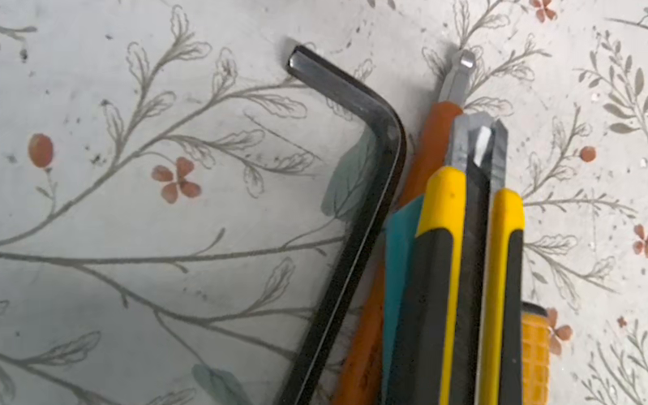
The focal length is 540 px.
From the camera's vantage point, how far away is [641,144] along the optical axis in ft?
0.672

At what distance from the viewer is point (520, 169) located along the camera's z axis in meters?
0.188

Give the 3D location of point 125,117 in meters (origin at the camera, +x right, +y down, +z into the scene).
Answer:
(-0.053, -0.022, 0.158)

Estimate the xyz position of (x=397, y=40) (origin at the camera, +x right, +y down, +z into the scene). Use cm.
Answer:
(2.6, -5.1, 18.5)

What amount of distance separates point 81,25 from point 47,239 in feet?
0.182

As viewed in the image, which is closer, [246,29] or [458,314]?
[458,314]

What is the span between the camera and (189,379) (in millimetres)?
149

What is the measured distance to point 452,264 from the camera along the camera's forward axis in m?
0.136

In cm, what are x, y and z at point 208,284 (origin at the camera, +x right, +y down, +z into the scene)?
(-3.1, 2.1, 15.5)

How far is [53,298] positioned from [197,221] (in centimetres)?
3.8

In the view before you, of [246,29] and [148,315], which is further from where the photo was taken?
[246,29]

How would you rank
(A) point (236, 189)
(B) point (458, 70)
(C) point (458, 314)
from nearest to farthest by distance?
(C) point (458, 314) < (A) point (236, 189) < (B) point (458, 70)

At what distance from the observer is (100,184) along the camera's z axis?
0.153 meters

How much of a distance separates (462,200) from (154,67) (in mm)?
93

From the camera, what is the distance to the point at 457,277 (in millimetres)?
137

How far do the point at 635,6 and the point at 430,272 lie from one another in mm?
164

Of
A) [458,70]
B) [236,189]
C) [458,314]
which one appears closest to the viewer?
[458,314]

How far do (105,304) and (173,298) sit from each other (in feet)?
0.053

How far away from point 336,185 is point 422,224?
0.037 meters

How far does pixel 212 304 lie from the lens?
0.154m

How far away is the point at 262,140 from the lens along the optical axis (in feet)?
0.547

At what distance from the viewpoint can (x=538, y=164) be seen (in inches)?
7.50

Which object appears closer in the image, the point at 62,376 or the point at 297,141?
the point at 62,376
